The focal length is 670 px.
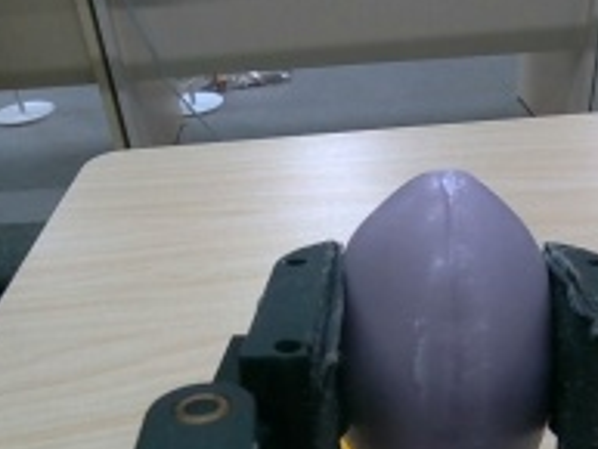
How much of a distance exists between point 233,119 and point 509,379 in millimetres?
2759

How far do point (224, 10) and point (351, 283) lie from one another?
191.9 cm

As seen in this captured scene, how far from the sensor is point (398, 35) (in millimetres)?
1885

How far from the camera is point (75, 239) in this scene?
404mm

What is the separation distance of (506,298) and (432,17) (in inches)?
74.55

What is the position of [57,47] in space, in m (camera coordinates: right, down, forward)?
(-0.680, -0.504, 2.049)

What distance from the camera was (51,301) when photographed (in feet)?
1.151

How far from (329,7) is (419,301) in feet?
6.165

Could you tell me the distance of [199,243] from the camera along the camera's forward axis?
1.275 ft

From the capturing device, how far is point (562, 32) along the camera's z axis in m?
1.852

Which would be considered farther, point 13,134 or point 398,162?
point 13,134

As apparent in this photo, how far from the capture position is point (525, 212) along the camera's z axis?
0.387 metres

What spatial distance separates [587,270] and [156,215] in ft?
1.173

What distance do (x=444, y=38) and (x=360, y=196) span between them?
62.51 inches

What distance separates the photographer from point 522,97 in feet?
8.646

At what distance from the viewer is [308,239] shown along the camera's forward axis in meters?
0.380

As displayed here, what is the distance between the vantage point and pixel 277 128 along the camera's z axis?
2.669 metres

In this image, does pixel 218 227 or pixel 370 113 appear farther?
pixel 370 113

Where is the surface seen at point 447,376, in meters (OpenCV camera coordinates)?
(0.018, 0.019, 0.080)

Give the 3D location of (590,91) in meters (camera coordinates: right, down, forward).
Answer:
(0.878, -0.403, 1.943)

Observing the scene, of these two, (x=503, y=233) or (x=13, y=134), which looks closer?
(x=503, y=233)

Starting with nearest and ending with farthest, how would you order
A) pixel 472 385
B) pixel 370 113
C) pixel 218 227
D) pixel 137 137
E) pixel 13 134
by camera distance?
pixel 472 385 < pixel 218 227 < pixel 137 137 < pixel 370 113 < pixel 13 134

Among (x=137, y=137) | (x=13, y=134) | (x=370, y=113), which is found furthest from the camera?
(x=13, y=134)
